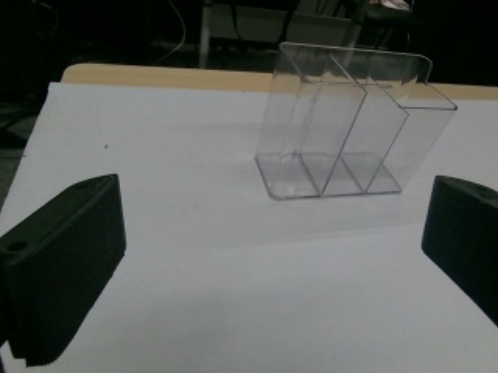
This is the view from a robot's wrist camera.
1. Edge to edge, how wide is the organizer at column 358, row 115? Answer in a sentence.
The breadth of the organizer at column 358, row 115 is about 131 millimeters.
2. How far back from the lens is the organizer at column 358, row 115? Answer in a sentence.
The camera's distance to the organizer at column 358, row 115 comes out to 227 millimeters.
